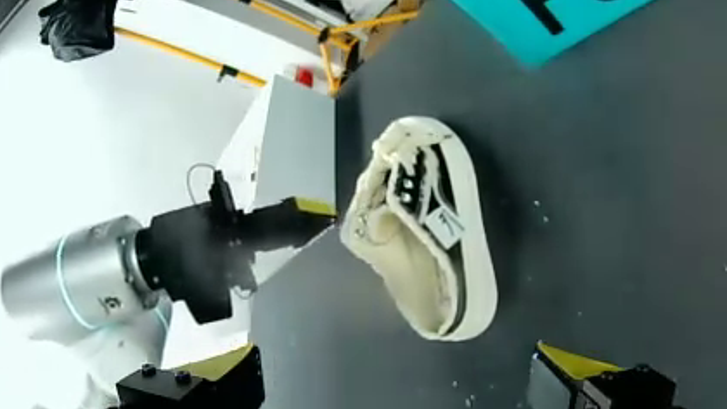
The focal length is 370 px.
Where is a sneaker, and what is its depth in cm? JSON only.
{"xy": [414, 227], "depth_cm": 29.9}
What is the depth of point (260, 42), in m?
2.010
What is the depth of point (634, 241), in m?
0.232
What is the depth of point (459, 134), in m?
0.406
